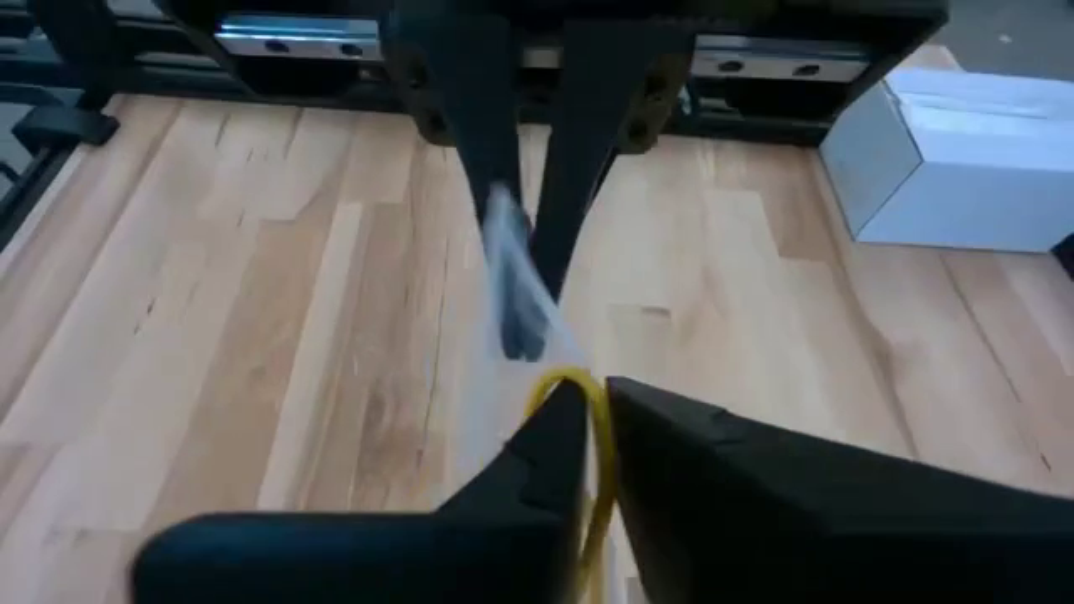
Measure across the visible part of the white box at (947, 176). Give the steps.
Real span ~ 12.4 cm
Edge pixels: (943, 246), (954, 72)
Span in the image = sqrt((954 - 943)**2 + (246 - 72)**2) = 174 px
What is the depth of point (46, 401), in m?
0.275
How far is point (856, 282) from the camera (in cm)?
37.8
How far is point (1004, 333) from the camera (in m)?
0.365
